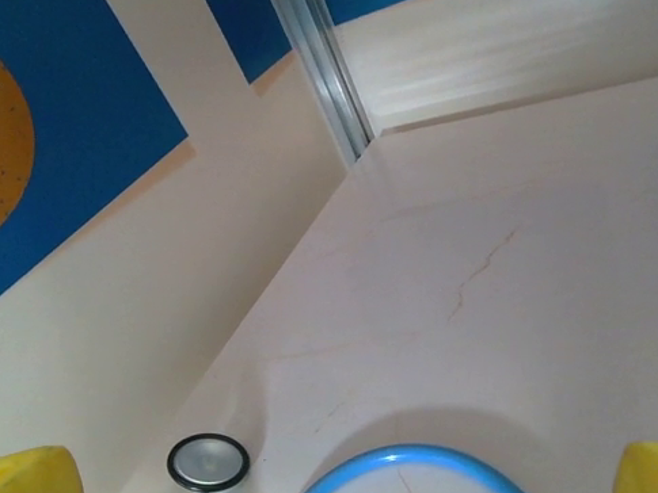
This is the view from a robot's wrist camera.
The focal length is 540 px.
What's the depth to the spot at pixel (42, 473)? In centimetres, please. 8.3cm
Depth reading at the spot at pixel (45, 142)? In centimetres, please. 36.5cm
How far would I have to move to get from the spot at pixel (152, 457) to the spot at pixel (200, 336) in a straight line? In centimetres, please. 12.7cm
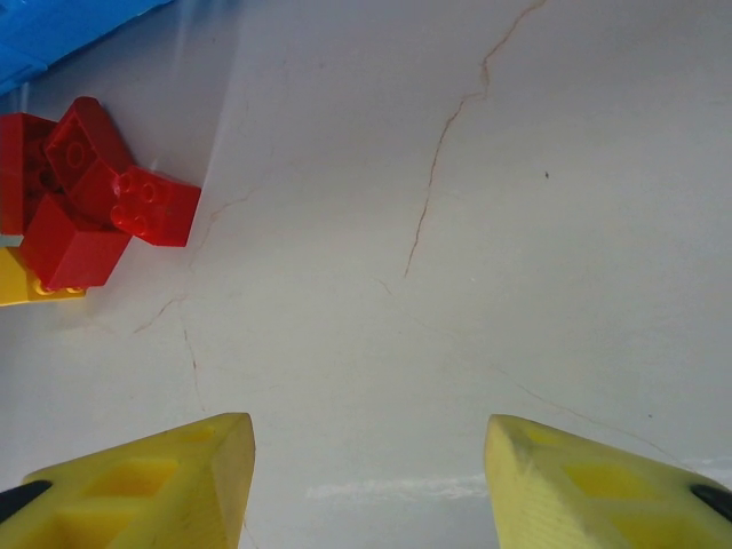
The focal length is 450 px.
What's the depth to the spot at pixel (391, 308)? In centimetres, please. 18.6cm
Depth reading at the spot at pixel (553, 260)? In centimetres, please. 16.1cm
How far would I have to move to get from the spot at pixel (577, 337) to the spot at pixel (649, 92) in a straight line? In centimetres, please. 8.6cm
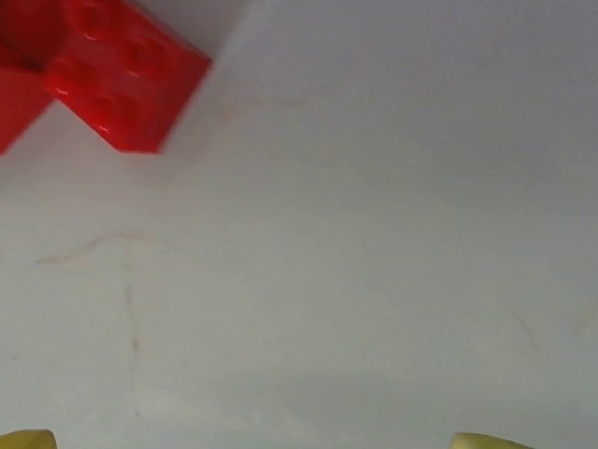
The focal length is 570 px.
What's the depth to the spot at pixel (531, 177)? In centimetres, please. 13.5cm
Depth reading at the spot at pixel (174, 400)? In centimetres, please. 16.9cm
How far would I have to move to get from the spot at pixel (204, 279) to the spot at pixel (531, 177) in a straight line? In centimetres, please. 8.9cm
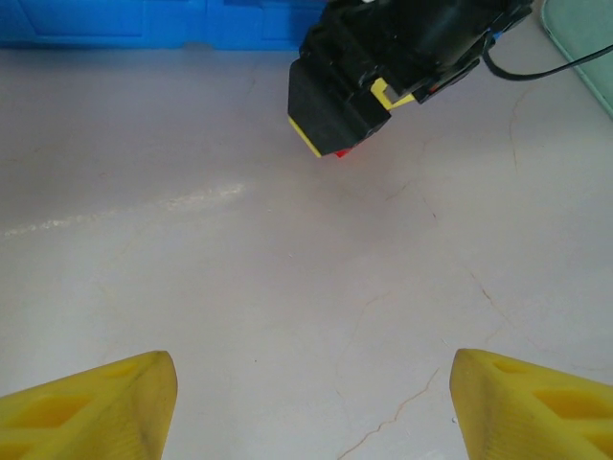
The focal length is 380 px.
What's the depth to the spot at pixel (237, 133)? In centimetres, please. 29.1cm
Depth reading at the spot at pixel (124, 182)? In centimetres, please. 24.8cm
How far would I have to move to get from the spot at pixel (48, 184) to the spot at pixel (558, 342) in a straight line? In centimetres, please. 38.8cm
